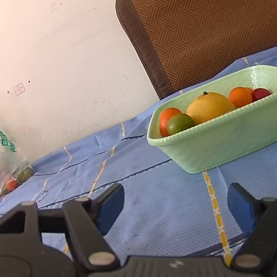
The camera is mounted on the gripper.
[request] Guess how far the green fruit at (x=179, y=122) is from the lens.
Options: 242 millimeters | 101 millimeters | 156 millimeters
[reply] 242 millimeters
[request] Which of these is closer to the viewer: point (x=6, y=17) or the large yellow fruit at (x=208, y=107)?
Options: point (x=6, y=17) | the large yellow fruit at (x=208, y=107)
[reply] the large yellow fruit at (x=208, y=107)
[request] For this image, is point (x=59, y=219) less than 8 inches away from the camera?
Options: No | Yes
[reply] Yes
